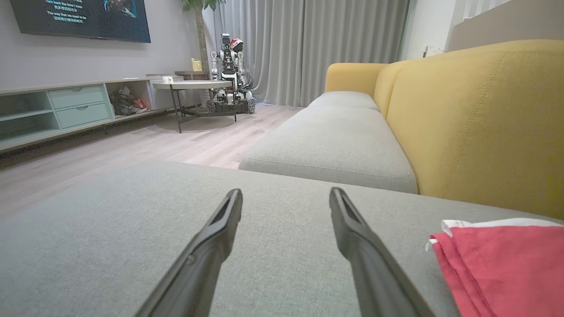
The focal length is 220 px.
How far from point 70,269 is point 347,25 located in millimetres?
4012

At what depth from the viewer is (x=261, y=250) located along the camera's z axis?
282mm

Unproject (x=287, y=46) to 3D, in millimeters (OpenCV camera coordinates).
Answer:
(78, -2154, 3579)

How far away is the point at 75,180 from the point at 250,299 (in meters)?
1.61

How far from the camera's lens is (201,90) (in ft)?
11.55

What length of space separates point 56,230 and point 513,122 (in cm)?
85.6

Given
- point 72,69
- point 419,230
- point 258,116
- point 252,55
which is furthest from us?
point 252,55

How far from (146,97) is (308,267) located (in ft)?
9.27

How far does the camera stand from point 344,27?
325.0 cm

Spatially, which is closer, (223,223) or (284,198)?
(223,223)

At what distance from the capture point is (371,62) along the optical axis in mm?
3336

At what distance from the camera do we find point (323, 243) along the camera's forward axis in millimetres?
291

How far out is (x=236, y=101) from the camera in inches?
122.10

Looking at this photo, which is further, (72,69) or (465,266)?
(72,69)

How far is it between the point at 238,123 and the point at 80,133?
1.61 meters

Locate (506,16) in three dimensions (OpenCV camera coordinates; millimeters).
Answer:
(913, -651, 813)

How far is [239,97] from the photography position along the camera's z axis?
123.56 inches

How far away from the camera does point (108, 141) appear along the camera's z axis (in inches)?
76.87

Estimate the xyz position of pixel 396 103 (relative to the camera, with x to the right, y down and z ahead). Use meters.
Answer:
(0.643, -0.410, 1.212)

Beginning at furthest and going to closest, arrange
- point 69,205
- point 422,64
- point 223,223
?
point 422,64 → point 69,205 → point 223,223

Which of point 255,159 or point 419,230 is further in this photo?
point 255,159

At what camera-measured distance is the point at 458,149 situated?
49.9 centimetres

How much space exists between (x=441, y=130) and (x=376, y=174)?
194 mm
